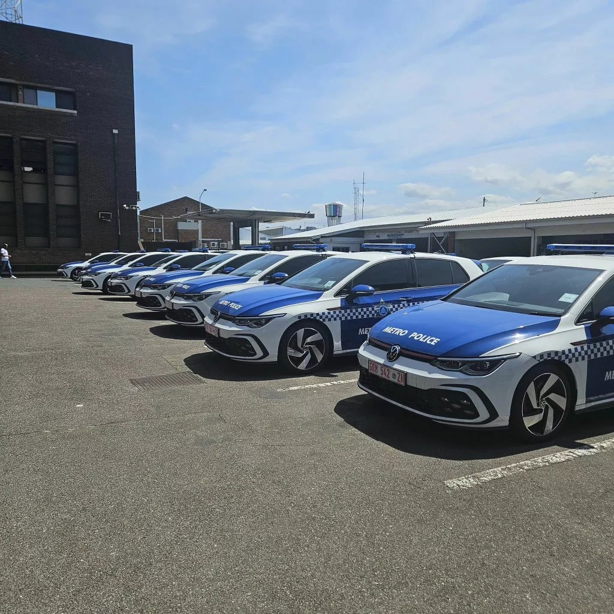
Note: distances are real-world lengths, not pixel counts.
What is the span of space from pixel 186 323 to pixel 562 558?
294 inches

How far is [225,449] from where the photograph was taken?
4.18 metres

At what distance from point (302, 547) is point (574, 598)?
134 cm

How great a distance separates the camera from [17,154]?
3188 centimetres

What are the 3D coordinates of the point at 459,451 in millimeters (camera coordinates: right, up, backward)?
(1228, -1166, -4211)

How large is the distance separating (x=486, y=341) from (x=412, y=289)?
3.24 m

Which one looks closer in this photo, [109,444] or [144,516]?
[144,516]

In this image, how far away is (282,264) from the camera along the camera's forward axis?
388 inches

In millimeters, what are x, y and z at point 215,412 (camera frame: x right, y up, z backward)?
(-893, -1033, -5105)

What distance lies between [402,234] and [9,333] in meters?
27.4

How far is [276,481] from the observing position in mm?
3621

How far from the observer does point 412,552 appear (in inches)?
110

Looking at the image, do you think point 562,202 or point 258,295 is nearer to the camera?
point 258,295

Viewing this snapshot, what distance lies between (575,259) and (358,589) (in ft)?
14.2

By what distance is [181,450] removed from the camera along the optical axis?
4.15 meters

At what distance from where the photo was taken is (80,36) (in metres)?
33.2

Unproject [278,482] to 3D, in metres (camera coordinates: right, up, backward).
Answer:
(-0.20, -1.21, -3.59)

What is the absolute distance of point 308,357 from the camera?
6660 mm

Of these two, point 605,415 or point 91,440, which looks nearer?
point 91,440

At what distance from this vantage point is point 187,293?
9.47 meters

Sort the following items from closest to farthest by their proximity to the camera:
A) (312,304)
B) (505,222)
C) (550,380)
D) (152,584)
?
1. (152,584)
2. (550,380)
3. (312,304)
4. (505,222)

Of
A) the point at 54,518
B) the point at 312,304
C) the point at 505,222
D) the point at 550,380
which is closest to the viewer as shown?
the point at 54,518

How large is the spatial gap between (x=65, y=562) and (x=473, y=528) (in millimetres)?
2239
